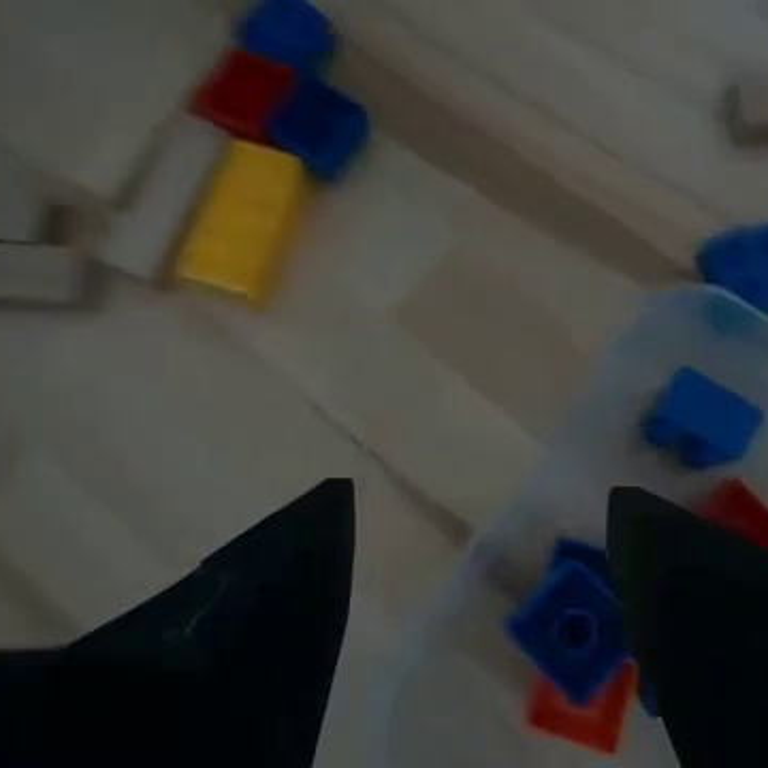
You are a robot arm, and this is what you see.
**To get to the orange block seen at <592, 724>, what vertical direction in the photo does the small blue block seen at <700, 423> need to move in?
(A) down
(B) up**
A

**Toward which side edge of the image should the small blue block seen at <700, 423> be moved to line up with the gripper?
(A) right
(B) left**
B

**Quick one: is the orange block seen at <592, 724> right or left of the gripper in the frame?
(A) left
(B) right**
B

